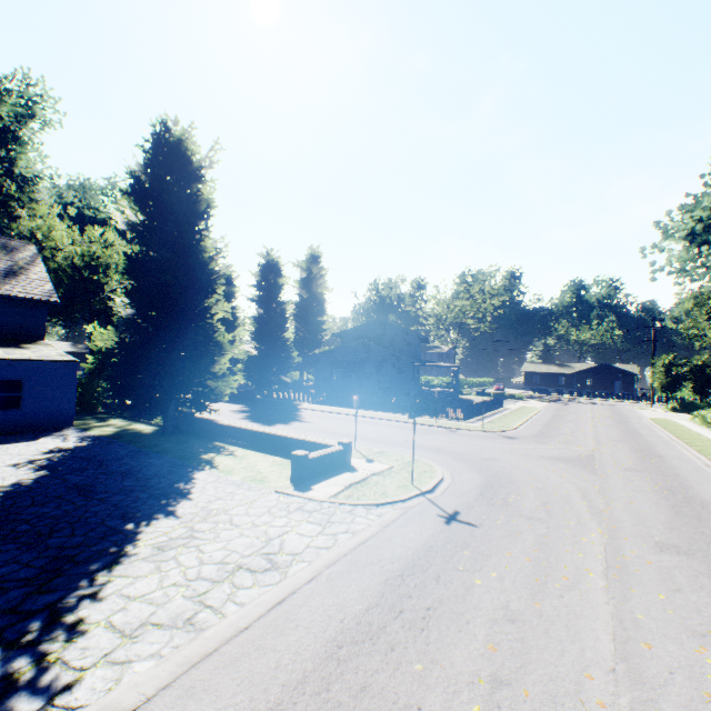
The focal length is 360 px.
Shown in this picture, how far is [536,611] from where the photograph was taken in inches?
223

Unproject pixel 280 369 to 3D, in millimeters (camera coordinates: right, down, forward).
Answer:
(-7706, 1427, 36531)

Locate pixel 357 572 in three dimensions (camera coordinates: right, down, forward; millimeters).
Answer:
(30, 3957, 6477)

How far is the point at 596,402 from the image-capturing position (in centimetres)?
5262

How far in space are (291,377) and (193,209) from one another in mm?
22432

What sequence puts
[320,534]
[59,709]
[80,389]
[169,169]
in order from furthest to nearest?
[80,389]
[169,169]
[320,534]
[59,709]

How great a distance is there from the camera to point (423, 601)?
18.9 feet

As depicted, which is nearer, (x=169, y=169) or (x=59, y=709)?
(x=59, y=709)

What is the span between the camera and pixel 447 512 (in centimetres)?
942

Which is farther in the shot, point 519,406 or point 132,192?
point 519,406

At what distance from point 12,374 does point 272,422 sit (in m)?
12.8

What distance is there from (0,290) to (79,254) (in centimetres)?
1304

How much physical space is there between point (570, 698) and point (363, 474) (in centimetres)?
829

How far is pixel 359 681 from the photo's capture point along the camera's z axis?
167 inches

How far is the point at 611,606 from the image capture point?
19.3ft

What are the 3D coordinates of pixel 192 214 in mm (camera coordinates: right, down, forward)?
(-8083, -6980, 17656)

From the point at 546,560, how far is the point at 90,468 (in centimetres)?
1358

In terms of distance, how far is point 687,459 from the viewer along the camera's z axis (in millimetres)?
17281

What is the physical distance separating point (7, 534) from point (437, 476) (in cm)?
1124

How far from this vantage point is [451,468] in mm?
13742

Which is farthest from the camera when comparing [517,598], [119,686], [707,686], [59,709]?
[517,598]

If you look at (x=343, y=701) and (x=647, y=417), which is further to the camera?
(x=647, y=417)

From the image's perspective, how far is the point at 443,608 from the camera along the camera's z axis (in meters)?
5.62
